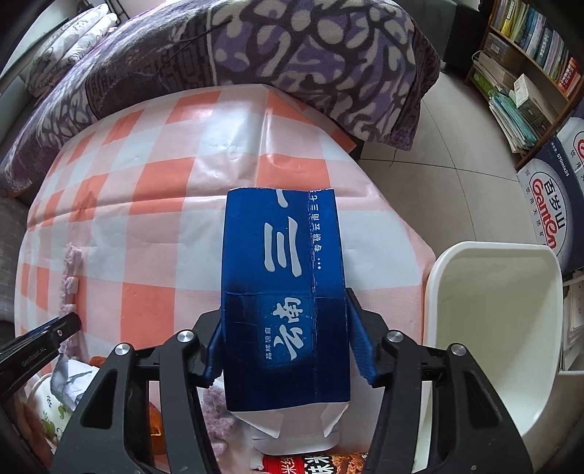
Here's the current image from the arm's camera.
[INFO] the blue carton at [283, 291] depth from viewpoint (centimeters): 10
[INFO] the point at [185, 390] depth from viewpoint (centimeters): 5
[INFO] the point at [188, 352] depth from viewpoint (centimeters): 7
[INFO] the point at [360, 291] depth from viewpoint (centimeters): 13
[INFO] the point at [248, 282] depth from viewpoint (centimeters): 9
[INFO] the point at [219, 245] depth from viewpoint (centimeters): 14
